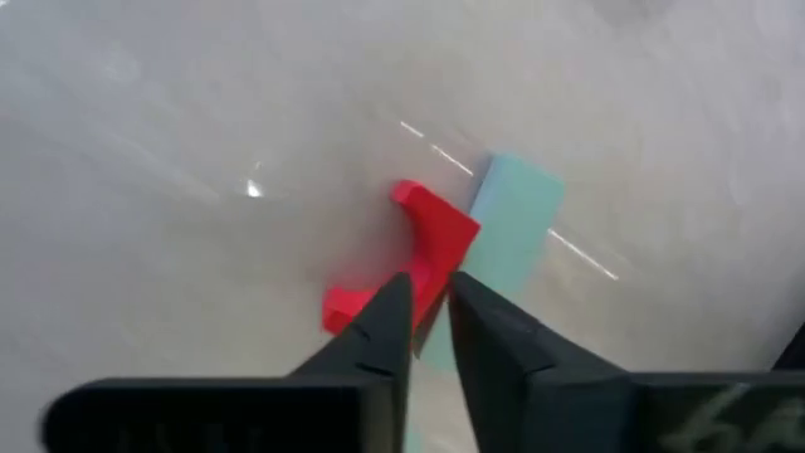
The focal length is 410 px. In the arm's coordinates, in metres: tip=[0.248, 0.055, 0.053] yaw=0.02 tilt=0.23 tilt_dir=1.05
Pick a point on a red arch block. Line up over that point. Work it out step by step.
Red arch block: pixel (445, 228)
Where the gripper would land: (406, 241)
Offset right in the image ≈ 0.011 m
Offset up in the image ≈ 0.010 m
Image right, in the arm's axes = (cos(yaw), sin(yaw)) = (cos(0.02), sin(0.02)) = (1.000, 0.020)
Image up, in the arm's axes = (-sin(yaw), cos(yaw)) = (-0.020, 1.000)
Move = offset right × image right + offset up × image up = 0.011 × (1.000, 0.020) + 0.010 × (-0.020, 1.000) = (0.011, 0.010) m
Target = tip + move = (0.248, 0.055) + (0.011, 0.010) = (0.259, 0.065) m
Length of the move = √(0.011² + 0.010²) = 0.015 m
Lined up to begin with (within 0.02 m)? 0.015 < 0.02, so yes
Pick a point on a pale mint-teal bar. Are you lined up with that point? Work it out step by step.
Pale mint-teal bar: pixel (518, 199)
Where the gripper would land: (406, 241)
Offset right in the image ≈ 0.047 m
Offset up in the image ≈ 0.018 m
Image right, in the arm's axes = (cos(yaw), sin(yaw)) = (cos(0.02), sin(0.02)) = (1.000, 0.020)
Image up, in the arm's axes = (-sin(yaw), cos(yaw)) = (-0.020, 1.000)
Move = offset right × image right + offset up × image up = 0.047 × (1.000, 0.020) + 0.018 × (-0.020, 1.000) = (0.047, 0.019) m
Target = tip + move = (0.248, 0.055) + (0.047, 0.019) = (0.295, 0.074) m
Length of the move = √(0.047² + 0.019²) = 0.051 m
Lined up (within 0.02 m)? 0.051 ≥ 0.02, so no
